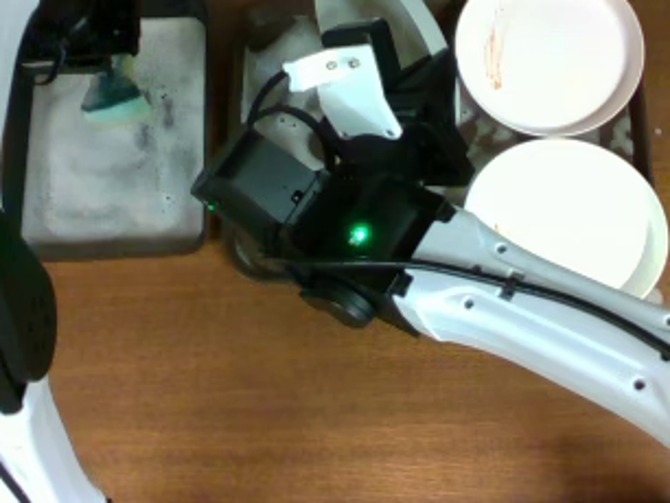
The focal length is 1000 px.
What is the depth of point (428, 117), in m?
0.639
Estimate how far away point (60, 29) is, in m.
0.722
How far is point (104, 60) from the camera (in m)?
0.779
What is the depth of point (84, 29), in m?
0.741
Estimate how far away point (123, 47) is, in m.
0.759
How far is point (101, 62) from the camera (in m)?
0.778
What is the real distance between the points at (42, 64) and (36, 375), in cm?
30.5
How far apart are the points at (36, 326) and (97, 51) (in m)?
0.281
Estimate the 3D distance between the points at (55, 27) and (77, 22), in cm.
1.7
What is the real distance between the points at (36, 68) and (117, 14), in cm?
7.6
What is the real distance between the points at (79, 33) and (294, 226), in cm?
26.3
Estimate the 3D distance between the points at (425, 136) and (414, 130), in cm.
0.8
